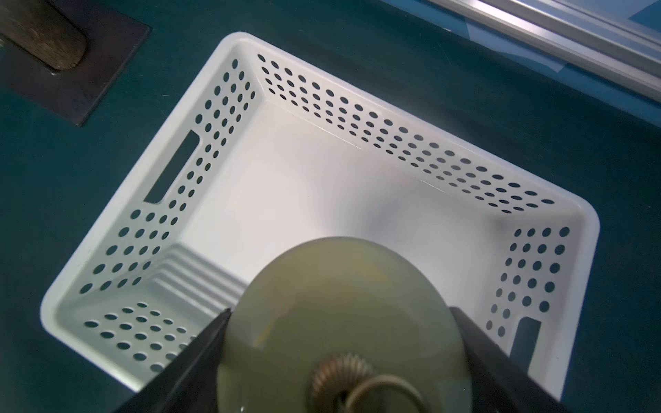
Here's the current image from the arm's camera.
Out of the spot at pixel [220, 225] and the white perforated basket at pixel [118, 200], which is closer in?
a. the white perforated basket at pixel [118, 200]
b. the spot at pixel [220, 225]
a
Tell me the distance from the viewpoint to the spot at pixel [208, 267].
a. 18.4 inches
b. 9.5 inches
b
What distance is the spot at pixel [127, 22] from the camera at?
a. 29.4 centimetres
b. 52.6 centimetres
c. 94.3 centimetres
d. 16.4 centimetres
a
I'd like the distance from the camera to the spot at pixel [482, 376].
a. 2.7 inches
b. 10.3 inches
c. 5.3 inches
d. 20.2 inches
a
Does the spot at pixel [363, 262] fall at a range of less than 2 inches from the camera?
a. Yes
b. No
b
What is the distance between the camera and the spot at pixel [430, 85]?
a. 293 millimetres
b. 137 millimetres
a
